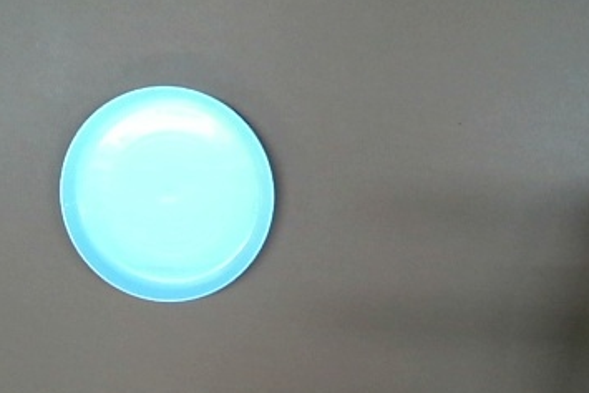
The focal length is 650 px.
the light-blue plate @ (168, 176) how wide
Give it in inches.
about 7.4 in
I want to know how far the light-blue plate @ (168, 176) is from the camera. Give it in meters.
about 0.565 m
